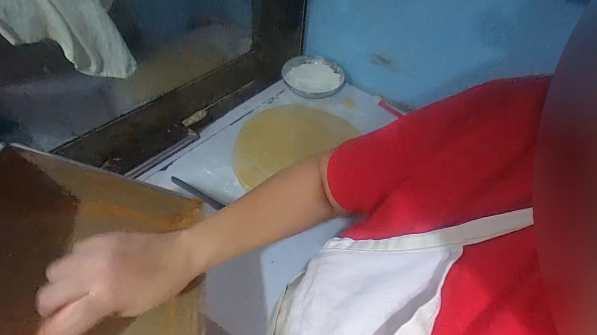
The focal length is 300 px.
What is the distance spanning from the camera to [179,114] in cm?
94.7

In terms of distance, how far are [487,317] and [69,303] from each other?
0.327 meters

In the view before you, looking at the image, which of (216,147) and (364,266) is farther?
(216,147)

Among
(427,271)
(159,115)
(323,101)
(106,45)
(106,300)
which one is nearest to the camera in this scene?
(427,271)

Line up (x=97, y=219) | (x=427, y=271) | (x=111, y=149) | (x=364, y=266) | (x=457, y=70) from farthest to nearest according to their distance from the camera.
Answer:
(x=457, y=70), (x=111, y=149), (x=97, y=219), (x=364, y=266), (x=427, y=271)

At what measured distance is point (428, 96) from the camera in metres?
1.131

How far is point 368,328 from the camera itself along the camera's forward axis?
0.220 meters

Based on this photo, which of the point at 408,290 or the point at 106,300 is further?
the point at 106,300

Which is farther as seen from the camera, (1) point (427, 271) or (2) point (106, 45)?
(2) point (106, 45)

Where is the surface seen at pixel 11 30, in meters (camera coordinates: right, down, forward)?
(-0.451, -0.215, 0.465)

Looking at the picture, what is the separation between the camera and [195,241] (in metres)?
0.340

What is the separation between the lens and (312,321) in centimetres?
26.7

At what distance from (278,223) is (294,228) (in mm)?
27

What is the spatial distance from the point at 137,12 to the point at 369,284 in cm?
89.7

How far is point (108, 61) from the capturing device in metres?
0.583

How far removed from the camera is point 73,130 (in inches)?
32.87

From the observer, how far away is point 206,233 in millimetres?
355

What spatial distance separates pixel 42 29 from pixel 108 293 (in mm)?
483

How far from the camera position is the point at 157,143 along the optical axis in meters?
0.897

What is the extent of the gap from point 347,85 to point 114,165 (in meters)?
0.905

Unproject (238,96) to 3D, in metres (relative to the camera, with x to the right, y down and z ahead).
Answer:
(-0.225, -0.267, 1.118)

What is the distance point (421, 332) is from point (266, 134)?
862 mm

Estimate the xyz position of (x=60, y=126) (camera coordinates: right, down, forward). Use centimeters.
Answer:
(-65.0, -11.2, 80.7)
